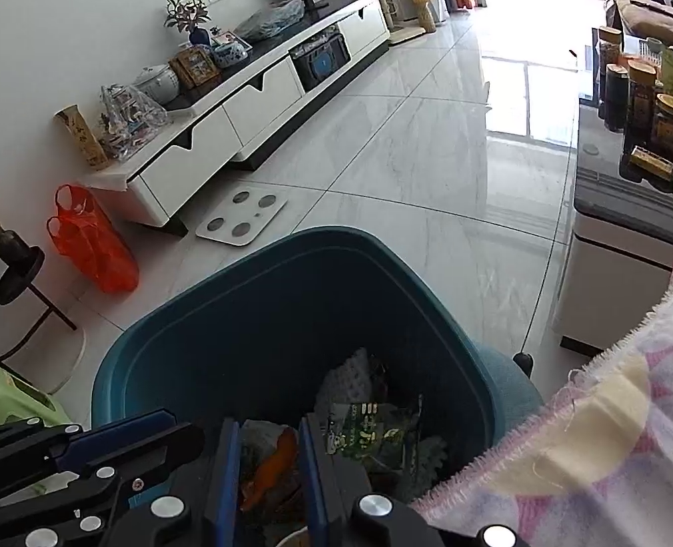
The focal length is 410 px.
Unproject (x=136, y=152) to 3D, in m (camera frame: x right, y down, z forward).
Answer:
(-0.697, -0.463, 1.314)

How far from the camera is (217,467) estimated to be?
0.084 m

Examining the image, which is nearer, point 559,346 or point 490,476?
point 490,476

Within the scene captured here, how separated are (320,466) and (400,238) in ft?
3.758

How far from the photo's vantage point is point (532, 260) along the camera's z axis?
41.00 inches

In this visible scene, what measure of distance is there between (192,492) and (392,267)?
16.9cm

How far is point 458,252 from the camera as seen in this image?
1.117 m

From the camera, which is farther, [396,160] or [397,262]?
[396,160]

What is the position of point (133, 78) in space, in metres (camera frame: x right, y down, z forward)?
(-0.799, -0.858, 1.432)

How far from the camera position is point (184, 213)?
5.233ft

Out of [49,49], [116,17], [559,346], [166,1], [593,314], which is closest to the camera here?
[593,314]

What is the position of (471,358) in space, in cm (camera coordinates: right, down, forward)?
(6.1, 3.5, 17.2)

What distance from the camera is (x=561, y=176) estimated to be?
126.0 centimetres

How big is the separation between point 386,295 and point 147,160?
4.228 ft

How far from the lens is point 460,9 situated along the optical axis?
9.076ft

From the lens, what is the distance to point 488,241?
112.4cm

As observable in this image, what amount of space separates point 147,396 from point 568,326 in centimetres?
80.9

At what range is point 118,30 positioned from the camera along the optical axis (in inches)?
51.53

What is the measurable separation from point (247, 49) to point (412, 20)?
1624 mm

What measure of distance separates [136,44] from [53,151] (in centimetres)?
59.1

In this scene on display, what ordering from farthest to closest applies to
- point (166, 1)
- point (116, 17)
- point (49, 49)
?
point (166, 1) > point (116, 17) > point (49, 49)

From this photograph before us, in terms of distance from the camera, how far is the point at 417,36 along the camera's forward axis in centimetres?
247.4

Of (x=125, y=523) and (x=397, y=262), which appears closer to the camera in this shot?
(x=125, y=523)
